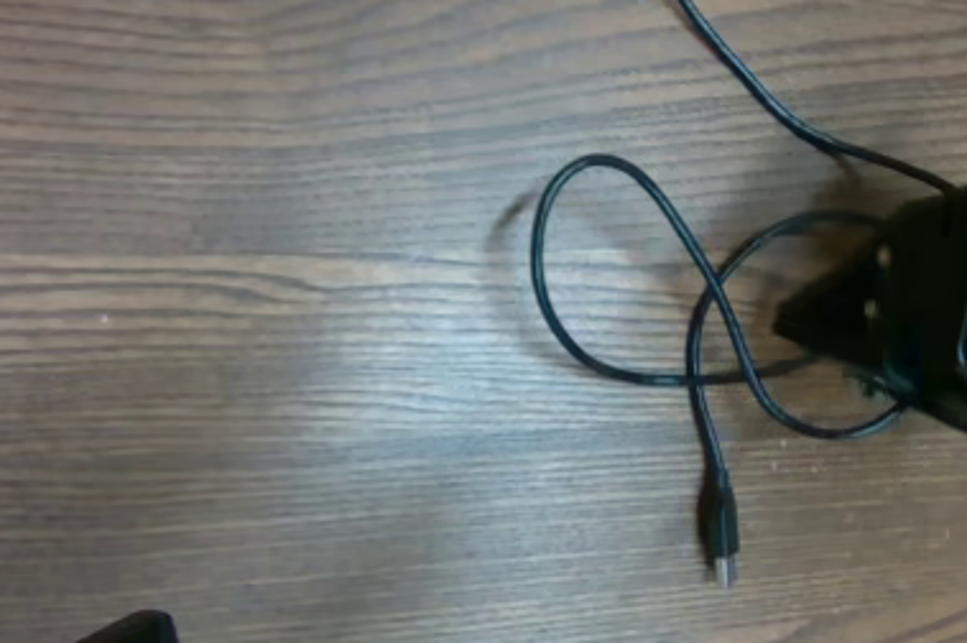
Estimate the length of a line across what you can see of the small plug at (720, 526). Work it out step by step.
Real size: about 5.1 cm
Edges: (716, 470), (725, 587)
Size in the image = sqrt((725 - 716)^2 + (587 - 470)^2) = 117 px
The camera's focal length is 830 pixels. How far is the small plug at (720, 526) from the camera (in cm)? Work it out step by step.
Depth = focal length * real size / size in the image = 830 * 5.1 / 117 = 36.2 cm
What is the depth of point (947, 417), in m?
0.317
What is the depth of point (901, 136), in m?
0.395
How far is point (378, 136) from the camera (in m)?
0.323
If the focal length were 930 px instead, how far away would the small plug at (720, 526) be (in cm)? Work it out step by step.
Depth = focal length * real size / size in the image = 930 * 5.1 / 117 = 40.5 cm
